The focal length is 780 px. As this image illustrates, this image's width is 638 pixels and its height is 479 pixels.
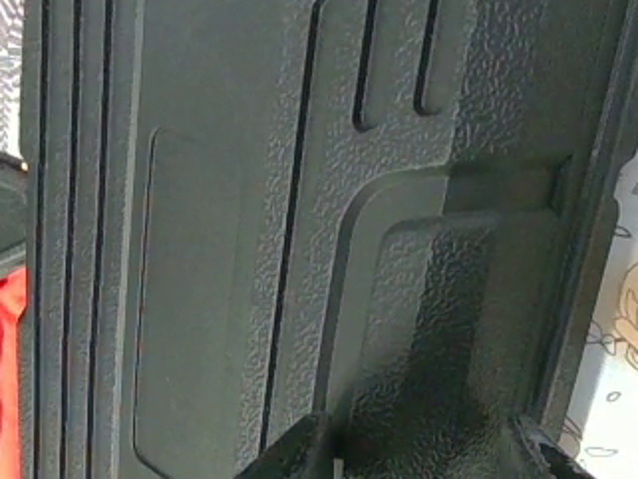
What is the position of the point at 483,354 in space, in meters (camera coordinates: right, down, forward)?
(0.029, 0.020, 0.133)

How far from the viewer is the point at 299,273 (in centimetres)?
14.7

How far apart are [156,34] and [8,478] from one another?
0.881 feet

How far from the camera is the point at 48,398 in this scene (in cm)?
21.1

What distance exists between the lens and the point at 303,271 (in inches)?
5.76

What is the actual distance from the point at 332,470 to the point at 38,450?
11.4cm

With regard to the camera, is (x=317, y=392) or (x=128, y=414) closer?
(x=317, y=392)

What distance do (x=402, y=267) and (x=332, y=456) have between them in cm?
3.8

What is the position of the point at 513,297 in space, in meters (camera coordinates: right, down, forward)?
(0.034, 0.010, 0.134)

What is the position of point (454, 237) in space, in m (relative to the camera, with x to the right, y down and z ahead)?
(0.022, 0.000, 0.126)

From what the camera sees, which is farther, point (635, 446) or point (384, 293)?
point (635, 446)

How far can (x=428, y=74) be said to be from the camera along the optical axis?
0.125 metres

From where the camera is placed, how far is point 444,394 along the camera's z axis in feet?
0.433

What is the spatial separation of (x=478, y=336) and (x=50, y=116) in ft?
0.394

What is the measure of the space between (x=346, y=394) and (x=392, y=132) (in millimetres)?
48

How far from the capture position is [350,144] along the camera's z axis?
0.447ft

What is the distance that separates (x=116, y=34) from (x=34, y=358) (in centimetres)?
8.8

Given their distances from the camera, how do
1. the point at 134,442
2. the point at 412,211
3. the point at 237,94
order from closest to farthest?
the point at 412,211
the point at 237,94
the point at 134,442

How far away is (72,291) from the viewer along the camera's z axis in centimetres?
19.9

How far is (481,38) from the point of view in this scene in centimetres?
12.0

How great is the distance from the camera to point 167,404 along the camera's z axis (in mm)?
181

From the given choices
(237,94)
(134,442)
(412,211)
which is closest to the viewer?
(412,211)

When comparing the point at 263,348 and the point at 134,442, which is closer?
the point at 263,348
